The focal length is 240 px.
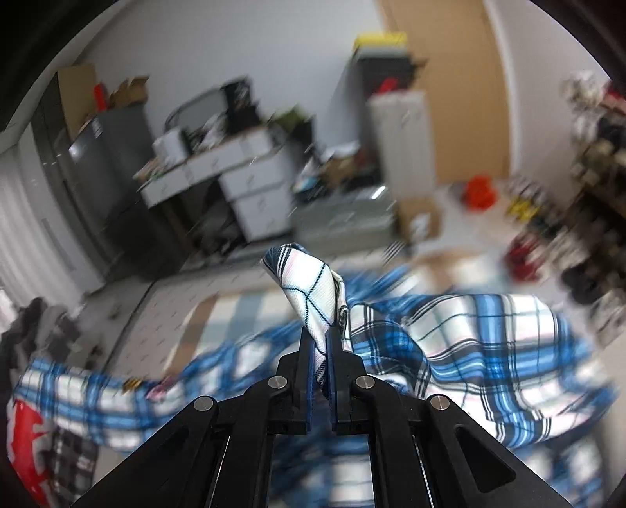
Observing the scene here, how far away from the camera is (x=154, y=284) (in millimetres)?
1817

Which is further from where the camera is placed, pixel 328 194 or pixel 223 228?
pixel 223 228

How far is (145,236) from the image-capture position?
1555 mm

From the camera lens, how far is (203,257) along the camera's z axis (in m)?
1.831

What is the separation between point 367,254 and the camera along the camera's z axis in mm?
1322

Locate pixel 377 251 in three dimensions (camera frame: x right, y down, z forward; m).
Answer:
(0.313, -0.112, 1.310)

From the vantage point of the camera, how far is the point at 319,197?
115.1 centimetres

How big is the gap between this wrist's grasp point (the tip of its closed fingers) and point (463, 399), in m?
0.244

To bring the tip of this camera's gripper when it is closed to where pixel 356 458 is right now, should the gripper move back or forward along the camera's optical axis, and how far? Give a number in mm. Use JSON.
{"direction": "forward", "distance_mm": 102}

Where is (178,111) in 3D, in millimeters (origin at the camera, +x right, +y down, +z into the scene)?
(-1127, -1262, 1339)

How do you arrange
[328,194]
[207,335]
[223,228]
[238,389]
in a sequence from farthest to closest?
[223,228] → [328,194] → [207,335] → [238,389]

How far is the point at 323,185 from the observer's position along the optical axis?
1.125 metres

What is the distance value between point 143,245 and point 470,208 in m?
2.550

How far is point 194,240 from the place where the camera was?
1.795 m

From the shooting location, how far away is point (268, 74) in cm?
127.0

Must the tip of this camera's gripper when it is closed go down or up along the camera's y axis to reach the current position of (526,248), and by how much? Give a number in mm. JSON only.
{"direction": "up", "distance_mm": 141}

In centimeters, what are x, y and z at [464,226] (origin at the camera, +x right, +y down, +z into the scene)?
(88.4, -28.1, 127.8)

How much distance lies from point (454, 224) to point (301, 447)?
146.3 cm

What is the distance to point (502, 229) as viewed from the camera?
1155 millimetres

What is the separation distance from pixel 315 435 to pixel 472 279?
1.305ft

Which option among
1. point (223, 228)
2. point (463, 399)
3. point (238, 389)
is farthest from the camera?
point (223, 228)

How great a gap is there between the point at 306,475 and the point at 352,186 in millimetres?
1162

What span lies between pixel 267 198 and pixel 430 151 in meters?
1.016

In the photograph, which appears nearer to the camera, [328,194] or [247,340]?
[247,340]

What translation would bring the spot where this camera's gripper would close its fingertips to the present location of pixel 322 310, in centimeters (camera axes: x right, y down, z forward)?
(0.0, -1.3, 1.4)

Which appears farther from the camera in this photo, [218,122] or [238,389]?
[218,122]

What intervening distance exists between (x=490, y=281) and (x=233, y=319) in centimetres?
54.4
